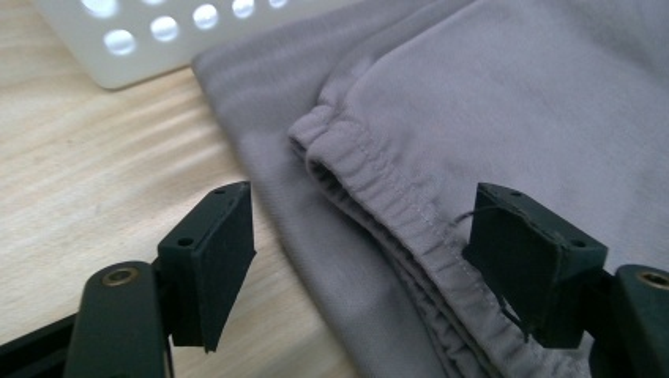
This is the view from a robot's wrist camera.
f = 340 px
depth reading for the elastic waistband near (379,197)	10cm
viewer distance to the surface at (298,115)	13cm
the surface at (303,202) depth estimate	12cm
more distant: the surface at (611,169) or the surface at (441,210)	the surface at (611,169)
